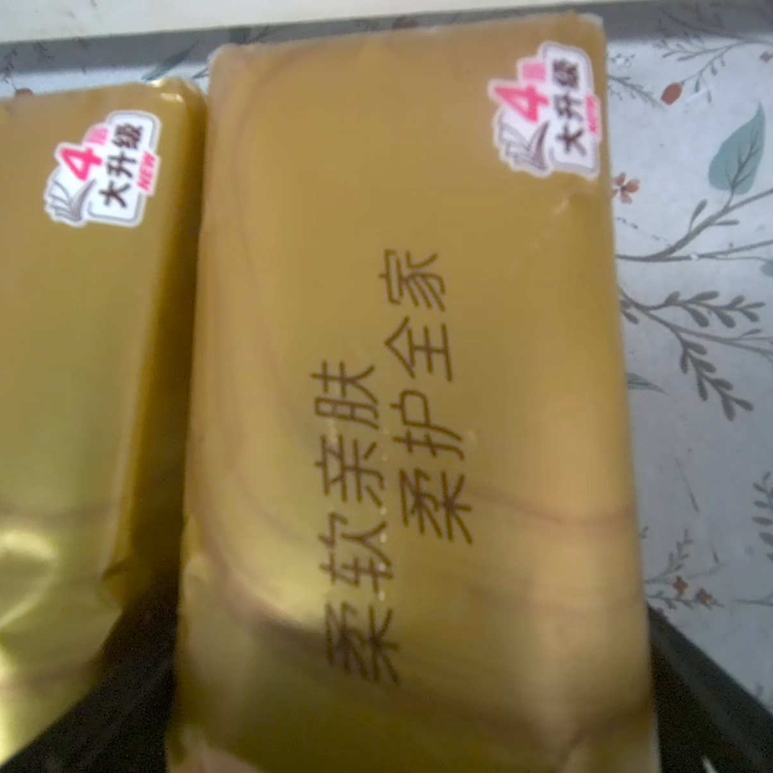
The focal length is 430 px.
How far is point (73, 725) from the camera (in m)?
0.061
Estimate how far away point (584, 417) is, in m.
0.066
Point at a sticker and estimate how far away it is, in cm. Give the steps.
Location: (101, 183)
Edge pixels: (57, 167), (158, 171)
Apparent size = sqrt((158 - 57)**2 + (171 - 167)**2) = 101 px
Physical size ~ 2.1 cm
Distance = focal length * physical size / apparent size = 430 * 2.1 / 101 = 8.9 cm
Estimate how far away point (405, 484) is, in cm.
6.5
